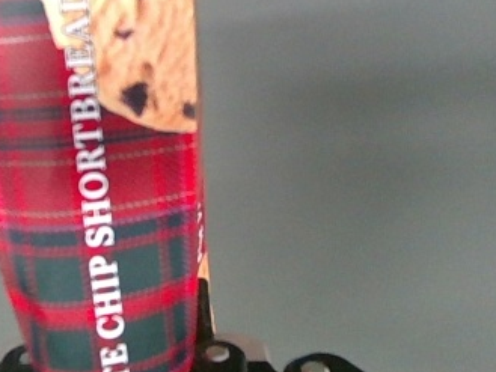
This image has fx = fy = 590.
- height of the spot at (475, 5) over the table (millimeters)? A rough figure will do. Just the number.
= 0
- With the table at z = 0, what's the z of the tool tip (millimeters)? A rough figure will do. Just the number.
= 249
